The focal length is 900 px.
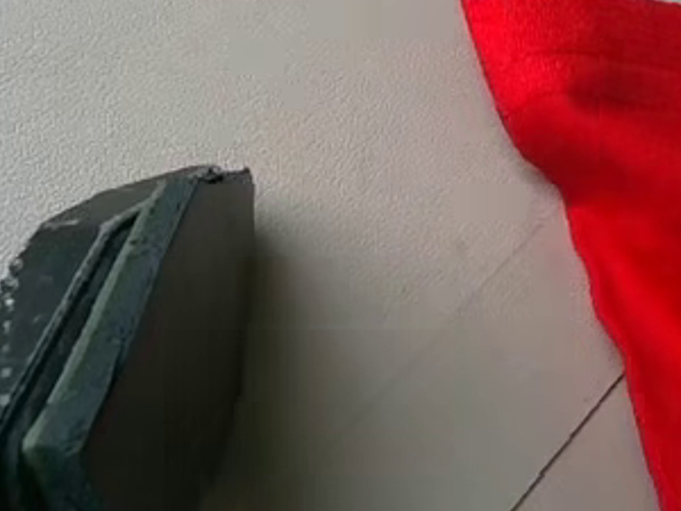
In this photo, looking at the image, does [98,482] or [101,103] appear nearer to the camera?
[98,482]

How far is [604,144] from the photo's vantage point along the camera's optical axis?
104mm

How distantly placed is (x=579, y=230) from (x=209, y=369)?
0.049 meters

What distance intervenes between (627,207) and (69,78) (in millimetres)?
68

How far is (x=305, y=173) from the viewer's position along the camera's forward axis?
0.110m

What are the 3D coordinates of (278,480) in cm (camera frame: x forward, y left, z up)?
(9.5, 0.6, -2.2)

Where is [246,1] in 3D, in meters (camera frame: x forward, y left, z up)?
(0.117, 0.012, 0.033)

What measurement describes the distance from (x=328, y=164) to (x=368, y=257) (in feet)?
0.042

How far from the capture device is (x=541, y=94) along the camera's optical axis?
0.362 feet

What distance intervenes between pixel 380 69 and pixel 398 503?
0.178ft

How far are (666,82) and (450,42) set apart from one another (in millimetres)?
30

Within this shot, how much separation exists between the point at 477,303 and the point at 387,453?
2.2cm

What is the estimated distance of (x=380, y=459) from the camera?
0.099m

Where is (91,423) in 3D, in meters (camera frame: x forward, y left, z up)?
(0.062, 0.016, -0.011)

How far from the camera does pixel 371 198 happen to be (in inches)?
4.36

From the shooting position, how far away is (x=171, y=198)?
0.080 meters

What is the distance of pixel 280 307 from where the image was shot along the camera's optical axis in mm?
103

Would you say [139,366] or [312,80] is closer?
[139,366]

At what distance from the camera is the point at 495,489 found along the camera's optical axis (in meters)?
0.101

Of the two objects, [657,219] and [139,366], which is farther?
[657,219]

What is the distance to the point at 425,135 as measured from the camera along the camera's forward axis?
116mm
